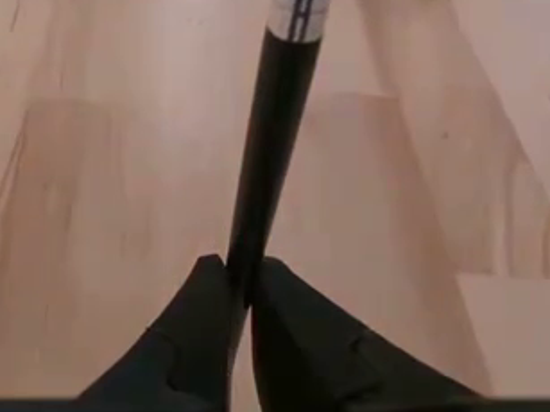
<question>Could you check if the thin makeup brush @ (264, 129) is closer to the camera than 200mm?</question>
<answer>yep</answer>
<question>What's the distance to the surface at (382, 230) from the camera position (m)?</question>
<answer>The surface at (382, 230) lies at roughly 0.20m from the camera.</answer>
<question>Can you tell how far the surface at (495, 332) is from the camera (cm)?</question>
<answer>Looking through the camera, the surface at (495, 332) is about 18cm away.</answer>
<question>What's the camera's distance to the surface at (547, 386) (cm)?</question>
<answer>The surface at (547, 386) appears at a camera distance of 18cm.</answer>
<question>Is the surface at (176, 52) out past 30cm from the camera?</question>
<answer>nope</answer>
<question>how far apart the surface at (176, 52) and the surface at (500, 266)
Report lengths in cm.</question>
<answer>distance from the surface at (176, 52) to the surface at (500, 266) is roughly 14cm</answer>
